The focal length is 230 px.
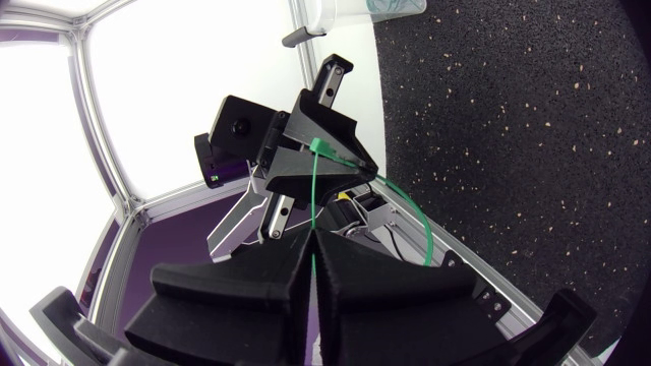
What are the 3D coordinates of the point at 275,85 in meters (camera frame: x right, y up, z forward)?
(-0.133, 0.281, 0.714)

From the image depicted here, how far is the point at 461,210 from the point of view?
0.315 metres

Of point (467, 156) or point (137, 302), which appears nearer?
point (467, 156)

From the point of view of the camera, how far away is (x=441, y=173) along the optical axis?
33.9 centimetres

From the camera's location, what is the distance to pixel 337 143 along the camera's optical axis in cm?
11.1

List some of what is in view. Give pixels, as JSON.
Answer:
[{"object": "tie", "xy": [312, 193]}]

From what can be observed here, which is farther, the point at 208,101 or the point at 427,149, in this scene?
the point at 208,101

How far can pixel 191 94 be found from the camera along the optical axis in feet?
2.038

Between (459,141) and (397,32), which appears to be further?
(397,32)

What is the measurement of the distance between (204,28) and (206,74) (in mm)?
152

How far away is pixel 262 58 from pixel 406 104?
50.2 cm

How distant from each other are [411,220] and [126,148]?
86.2 cm

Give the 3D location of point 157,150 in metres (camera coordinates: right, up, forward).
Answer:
(-0.529, 0.069, 0.639)

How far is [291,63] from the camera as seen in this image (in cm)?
70.1

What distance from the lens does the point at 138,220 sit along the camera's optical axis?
2.063ft

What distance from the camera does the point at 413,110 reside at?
0.355 metres

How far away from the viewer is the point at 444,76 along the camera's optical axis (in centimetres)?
26.7

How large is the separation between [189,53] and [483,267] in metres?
0.881
